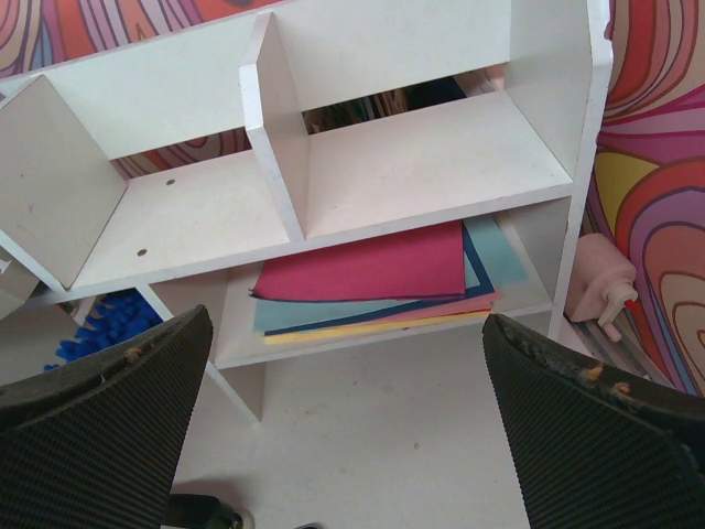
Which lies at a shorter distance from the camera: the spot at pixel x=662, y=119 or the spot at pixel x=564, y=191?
The spot at pixel x=564, y=191
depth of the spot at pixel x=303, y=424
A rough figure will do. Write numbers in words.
Forty-eight centimetres
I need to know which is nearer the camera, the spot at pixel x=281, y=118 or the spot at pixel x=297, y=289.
The spot at pixel x=281, y=118
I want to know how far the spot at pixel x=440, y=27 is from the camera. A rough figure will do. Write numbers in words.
Thirty-four centimetres
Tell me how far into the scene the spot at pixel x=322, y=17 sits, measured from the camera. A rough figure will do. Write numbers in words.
Thirty-three centimetres
